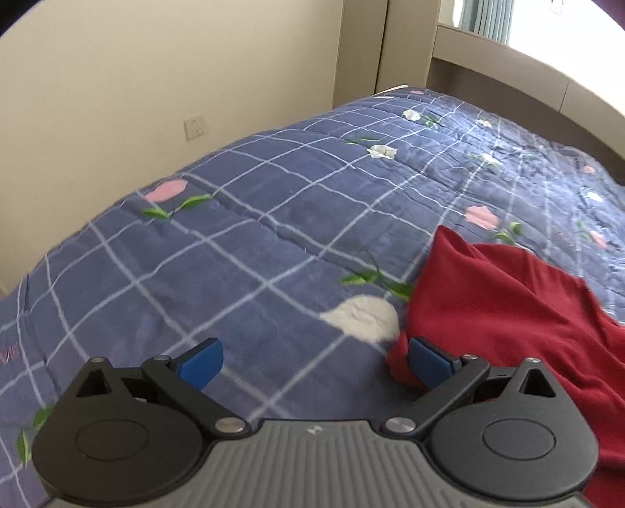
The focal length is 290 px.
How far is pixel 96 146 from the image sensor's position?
690mm

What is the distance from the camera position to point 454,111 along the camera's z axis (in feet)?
2.079

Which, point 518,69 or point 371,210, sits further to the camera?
point 518,69

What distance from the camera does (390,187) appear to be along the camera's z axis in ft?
1.021

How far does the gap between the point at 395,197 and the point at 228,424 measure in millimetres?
283

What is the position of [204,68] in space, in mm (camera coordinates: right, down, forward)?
(-425, -776, 848)

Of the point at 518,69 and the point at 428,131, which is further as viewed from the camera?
the point at 518,69

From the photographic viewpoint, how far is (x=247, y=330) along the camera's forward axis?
182mm

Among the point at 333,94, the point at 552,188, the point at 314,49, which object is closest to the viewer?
the point at 552,188

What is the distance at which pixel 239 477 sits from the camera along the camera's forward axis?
4.3 cm

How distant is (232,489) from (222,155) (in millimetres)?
365

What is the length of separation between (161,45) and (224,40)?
0.903ft

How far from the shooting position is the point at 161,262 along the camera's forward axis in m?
0.210

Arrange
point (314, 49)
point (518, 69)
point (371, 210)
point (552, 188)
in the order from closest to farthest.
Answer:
point (371, 210), point (552, 188), point (518, 69), point (314, 49)

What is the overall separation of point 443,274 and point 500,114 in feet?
6.009

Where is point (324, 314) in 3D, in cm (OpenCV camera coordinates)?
(0.6, 2.9, 19.6)

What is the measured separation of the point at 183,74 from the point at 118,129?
1.008 feet

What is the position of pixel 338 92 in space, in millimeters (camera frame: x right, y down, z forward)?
(137, -1084, 1521)

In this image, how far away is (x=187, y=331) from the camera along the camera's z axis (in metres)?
0.176

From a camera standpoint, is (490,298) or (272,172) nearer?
(490,298)

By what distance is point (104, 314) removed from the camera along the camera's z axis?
6.78 inches

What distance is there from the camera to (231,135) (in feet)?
3.767

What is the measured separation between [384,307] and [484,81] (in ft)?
6.090
